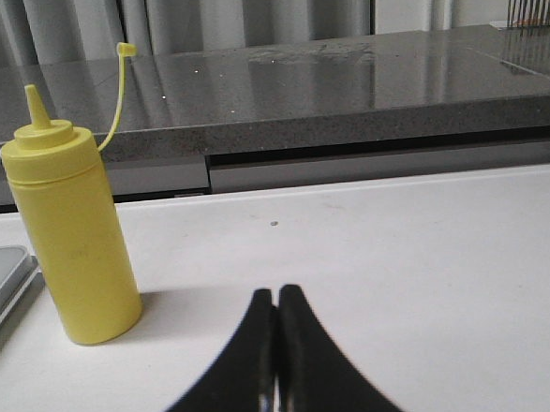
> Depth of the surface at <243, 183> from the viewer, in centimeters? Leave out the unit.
61.3
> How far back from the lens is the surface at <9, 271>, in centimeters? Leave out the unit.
41.7
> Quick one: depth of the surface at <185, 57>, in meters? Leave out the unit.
1.039
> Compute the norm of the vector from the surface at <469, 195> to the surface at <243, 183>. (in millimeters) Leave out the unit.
280
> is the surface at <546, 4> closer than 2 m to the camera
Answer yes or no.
yes
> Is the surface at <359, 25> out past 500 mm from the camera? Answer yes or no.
yes
